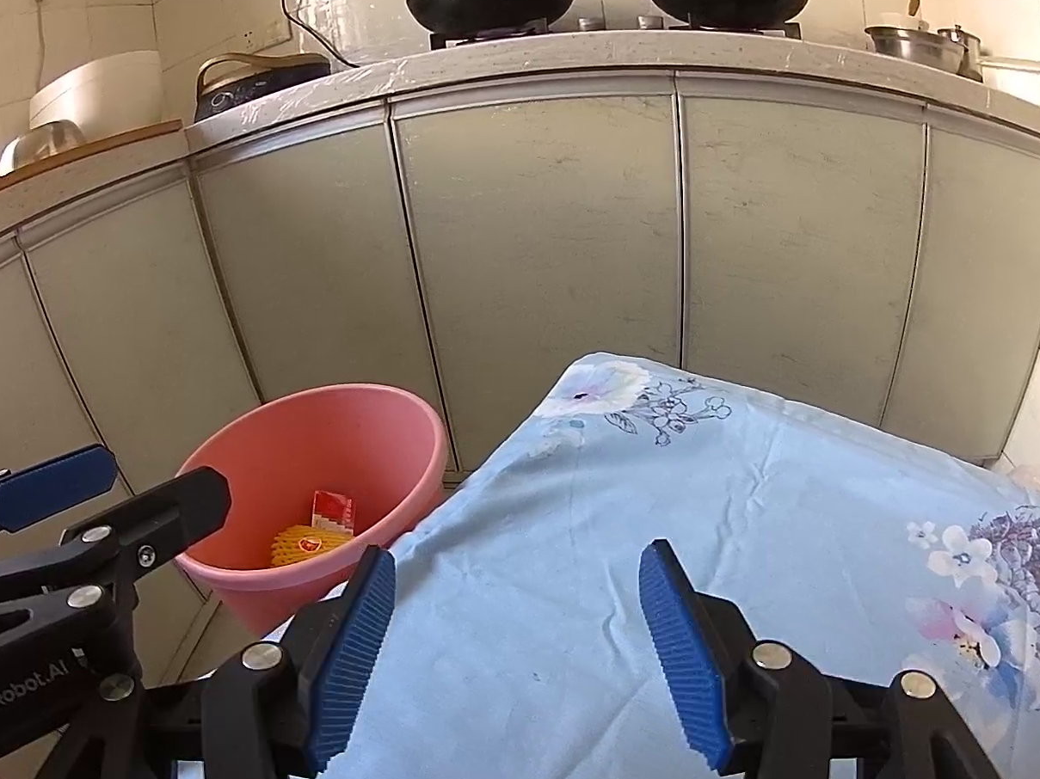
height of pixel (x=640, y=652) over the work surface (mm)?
0 mm.
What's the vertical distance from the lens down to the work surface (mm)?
225 mm.
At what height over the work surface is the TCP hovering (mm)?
121 mm.
